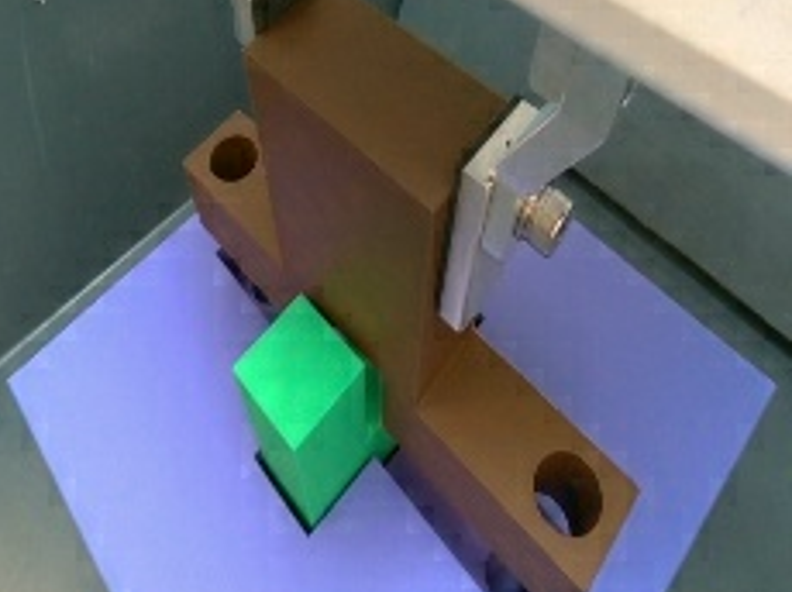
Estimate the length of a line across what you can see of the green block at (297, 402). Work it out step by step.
True size ~ 5.8 cm
Edge pixels: (248, 349), (359, 467)
Size in the image = sqrt((359 - 248)**2 + (467 - 349)**2) = 162 px
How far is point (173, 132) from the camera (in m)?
0.328
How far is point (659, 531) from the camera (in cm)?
19.3
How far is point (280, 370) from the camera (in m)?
0.169
